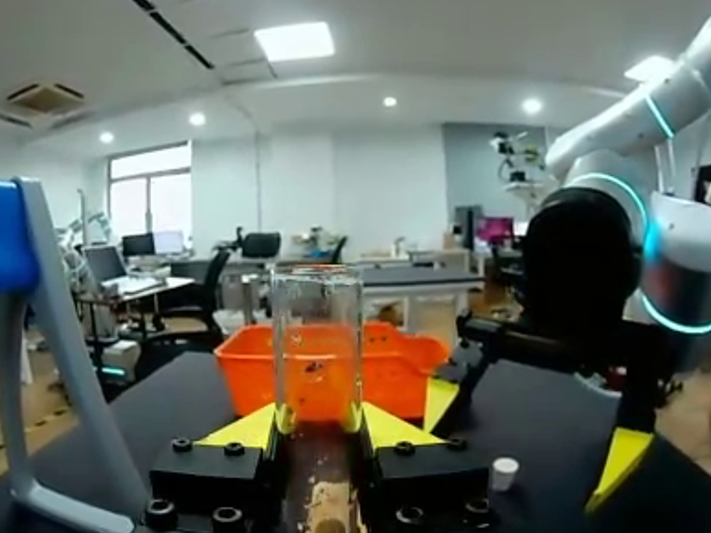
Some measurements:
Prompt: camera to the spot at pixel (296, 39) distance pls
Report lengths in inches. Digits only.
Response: 110.8

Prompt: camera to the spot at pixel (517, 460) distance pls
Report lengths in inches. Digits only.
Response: 13.1

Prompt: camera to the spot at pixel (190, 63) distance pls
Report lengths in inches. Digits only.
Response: 117.7

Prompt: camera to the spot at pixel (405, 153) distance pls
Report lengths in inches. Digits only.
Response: 203.3

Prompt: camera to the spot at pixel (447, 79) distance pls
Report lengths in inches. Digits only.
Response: 145.1

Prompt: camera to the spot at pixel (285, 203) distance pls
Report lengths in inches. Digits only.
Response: 203.0

